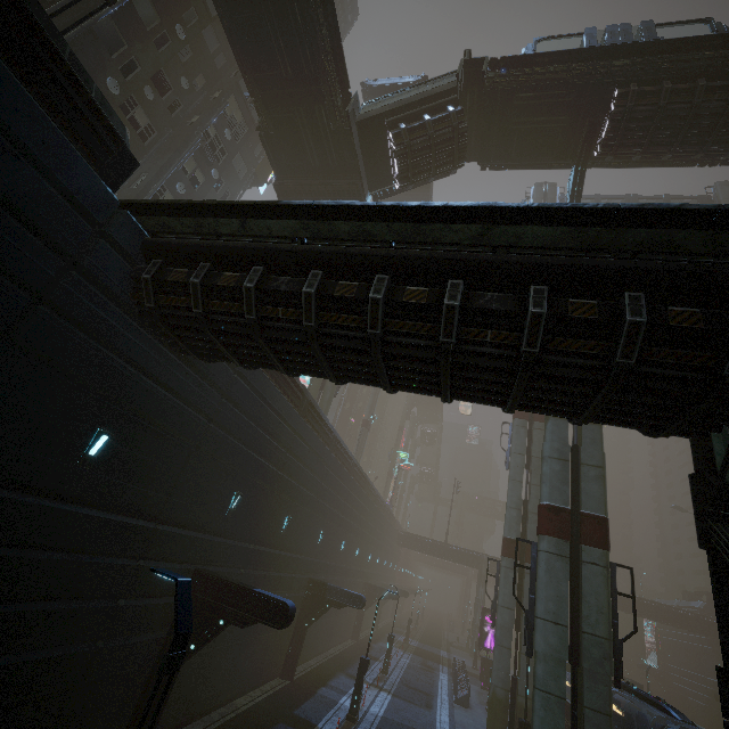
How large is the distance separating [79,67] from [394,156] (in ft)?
51.3

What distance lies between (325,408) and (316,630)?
1555 cm

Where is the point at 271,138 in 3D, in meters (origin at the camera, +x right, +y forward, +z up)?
(-5.44, 21.36, 13.25)

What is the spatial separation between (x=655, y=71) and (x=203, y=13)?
24041 mm

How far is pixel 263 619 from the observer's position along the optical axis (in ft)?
36.1

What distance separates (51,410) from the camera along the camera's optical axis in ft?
24.6

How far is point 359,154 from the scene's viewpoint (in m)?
20.7

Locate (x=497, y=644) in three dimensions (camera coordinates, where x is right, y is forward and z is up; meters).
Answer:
(7.20, 19.77, -15.16)

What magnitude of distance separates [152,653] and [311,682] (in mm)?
14181

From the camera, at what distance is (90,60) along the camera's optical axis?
52.2 feet

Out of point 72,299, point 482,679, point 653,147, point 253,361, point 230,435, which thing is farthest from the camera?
point 482,679

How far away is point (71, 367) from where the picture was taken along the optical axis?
7531mm

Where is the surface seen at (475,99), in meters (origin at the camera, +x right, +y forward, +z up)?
(6.20, 20.34, 14.78)

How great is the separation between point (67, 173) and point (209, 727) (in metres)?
18.0

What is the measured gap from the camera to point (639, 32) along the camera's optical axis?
61.5 ft

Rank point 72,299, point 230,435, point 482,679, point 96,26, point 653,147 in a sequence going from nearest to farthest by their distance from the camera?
point 72,299, point 230,435, point 96,26, point 653,147, point 482,679

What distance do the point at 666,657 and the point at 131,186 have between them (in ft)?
272

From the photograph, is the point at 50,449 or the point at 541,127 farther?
the point at 541,127

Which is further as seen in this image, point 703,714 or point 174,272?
point 703,714

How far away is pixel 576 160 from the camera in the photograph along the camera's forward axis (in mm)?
19844

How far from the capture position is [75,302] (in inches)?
293

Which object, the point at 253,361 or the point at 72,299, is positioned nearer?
the point at 72,299

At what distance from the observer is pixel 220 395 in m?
12.4
